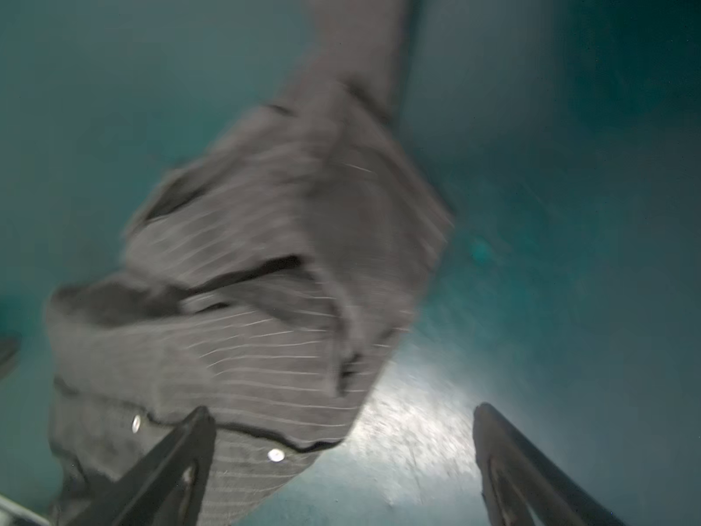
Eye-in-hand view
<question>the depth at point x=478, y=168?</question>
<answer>about 0.218 m</answer>
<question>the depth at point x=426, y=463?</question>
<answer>about 0.233 m</answer>
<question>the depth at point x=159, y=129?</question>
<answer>about 0.303 m</answer>
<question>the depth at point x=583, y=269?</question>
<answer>about 0.202 m</answer>
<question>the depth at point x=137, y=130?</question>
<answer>about 0.312 m</answer>
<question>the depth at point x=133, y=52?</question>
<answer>about 0.312 m</answer>
